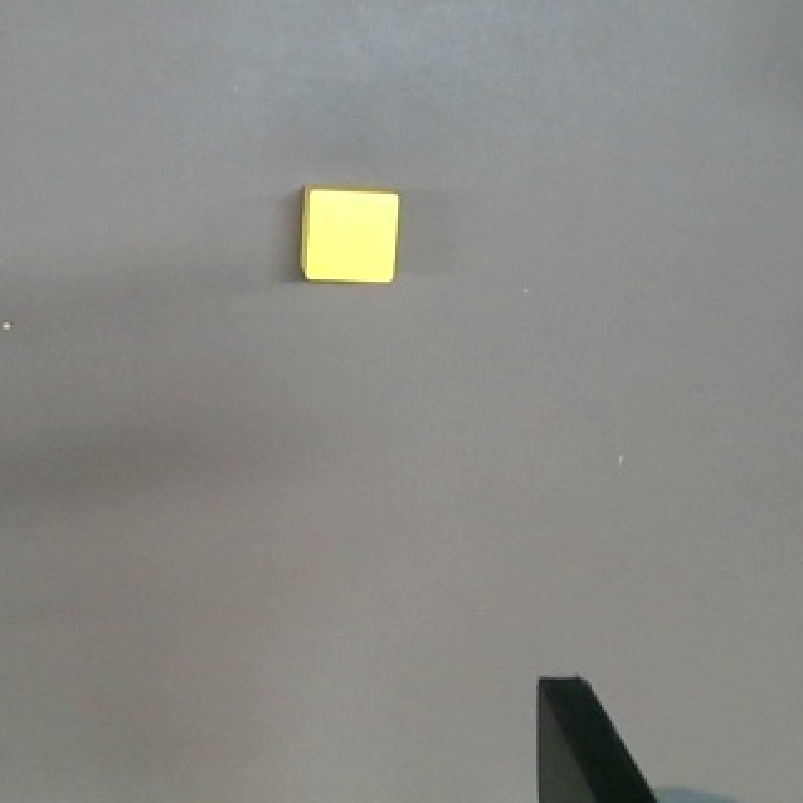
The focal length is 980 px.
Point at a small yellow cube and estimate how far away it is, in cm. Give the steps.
Pixel: (351, 225)
Edge pixels: (302, 233), (397, 238)
Size in pixels = √((397 - 302)² + (238 - 233)²) = 95 px
Real size ≈ 5.3 cm
Distance from the camera = focal length · real size / size in pixels = 980 · 5.3 / 95 = 54.7 cm
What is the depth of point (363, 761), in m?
0.66
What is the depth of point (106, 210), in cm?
57.1
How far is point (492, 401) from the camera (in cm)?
61.1
